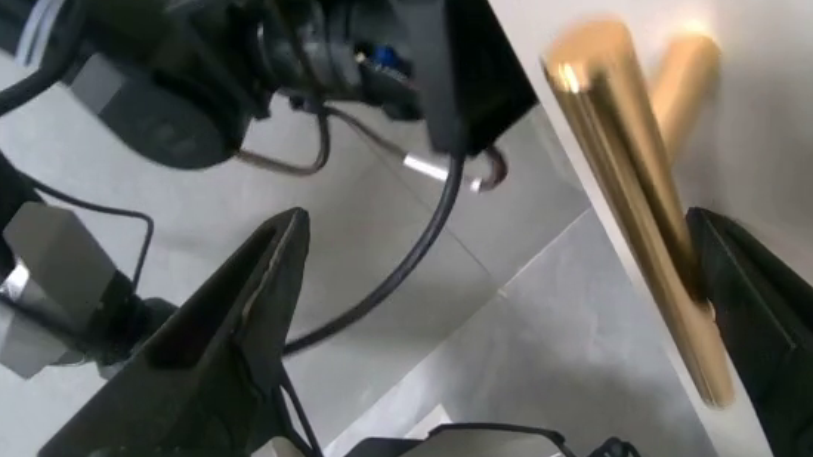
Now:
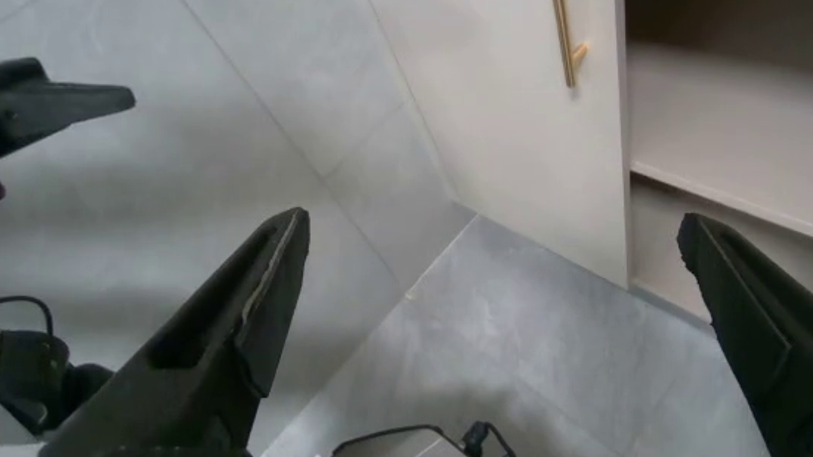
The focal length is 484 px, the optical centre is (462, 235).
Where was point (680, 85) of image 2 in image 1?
out of view
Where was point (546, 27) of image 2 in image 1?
out of view
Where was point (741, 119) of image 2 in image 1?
out of view
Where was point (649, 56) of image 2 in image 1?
out of view
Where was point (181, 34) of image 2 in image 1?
out of view
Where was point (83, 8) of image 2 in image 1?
out of view
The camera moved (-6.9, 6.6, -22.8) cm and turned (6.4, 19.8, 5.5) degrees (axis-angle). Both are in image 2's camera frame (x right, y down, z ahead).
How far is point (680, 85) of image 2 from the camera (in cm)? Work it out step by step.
Match in image 1: out of view, so can't triangulate
Depth by eye ≈ 65.4 cm
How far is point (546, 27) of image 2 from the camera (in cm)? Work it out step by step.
Match in image 1: out of view, so can't triangulate
Depth by eye ≈ 47.4 cm
